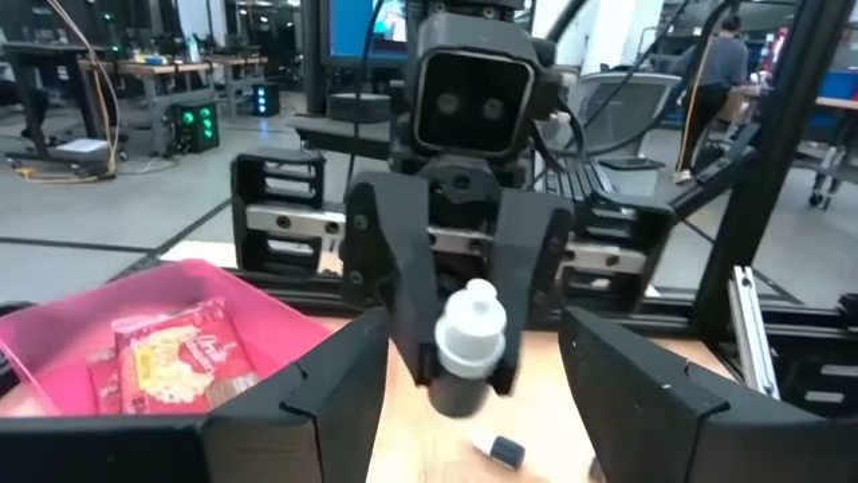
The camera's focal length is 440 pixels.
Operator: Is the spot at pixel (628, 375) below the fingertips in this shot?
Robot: yes
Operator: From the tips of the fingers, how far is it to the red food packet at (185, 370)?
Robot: 363 mm
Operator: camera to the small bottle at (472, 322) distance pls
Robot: 106 mm
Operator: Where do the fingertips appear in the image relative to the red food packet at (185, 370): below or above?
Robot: above
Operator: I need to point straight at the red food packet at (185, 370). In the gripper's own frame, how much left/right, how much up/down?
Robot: left by 228 mm / down by 177 mm
